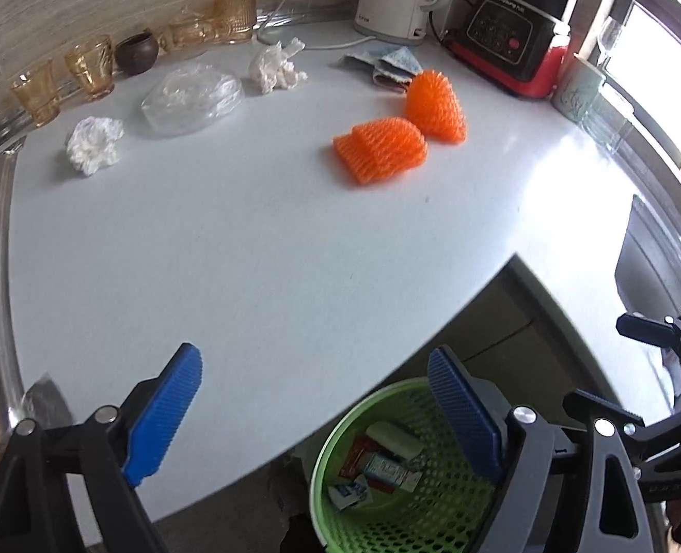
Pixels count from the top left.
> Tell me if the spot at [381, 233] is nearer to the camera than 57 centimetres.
yes
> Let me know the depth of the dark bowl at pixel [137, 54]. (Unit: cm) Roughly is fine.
32 centimetres
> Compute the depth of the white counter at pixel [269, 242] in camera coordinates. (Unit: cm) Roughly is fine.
23 centimetres
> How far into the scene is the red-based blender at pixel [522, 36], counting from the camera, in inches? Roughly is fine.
15 inches
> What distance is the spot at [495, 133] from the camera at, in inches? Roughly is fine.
15 inches
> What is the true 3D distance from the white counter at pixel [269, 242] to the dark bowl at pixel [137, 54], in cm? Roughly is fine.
40 centimetres
